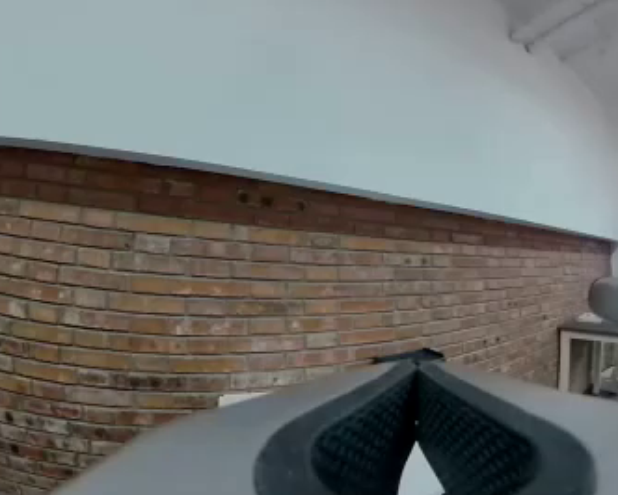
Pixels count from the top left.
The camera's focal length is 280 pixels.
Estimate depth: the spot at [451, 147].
roughly 105.1 cm
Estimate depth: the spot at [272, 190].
roughly 100.1 cm
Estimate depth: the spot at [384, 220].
roughly 109.9 cm
